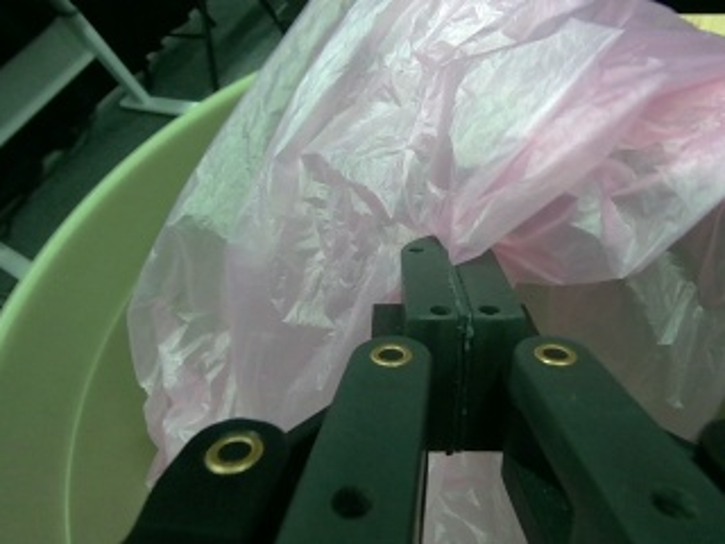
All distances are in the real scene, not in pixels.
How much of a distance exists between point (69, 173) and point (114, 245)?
198.3 centimetres

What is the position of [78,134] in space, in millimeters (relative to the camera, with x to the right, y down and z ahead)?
(-1090, -528, 1982)

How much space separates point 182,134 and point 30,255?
1783mm

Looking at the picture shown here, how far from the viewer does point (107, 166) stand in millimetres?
1821

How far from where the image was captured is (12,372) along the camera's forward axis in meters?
0.153

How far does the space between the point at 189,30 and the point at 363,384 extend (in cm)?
239.2

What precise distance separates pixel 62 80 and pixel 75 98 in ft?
0.586

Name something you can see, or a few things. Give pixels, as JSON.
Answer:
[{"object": "crumpled bin bag", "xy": [513, 146]}]

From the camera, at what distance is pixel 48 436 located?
0.512ft

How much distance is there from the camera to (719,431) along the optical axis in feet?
0.189

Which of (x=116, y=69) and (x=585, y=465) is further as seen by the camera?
(x=116, y=69)

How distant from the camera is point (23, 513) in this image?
142 millimetres

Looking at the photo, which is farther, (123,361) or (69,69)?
(69,69)

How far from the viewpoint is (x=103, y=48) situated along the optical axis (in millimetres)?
1781

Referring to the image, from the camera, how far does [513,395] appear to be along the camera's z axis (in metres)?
0.078

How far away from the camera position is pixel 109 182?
187 millimetres

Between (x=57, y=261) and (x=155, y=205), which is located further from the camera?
(x=155, y=205)

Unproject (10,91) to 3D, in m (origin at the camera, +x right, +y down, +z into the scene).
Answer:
(-1.115, -0.573, 1.654)
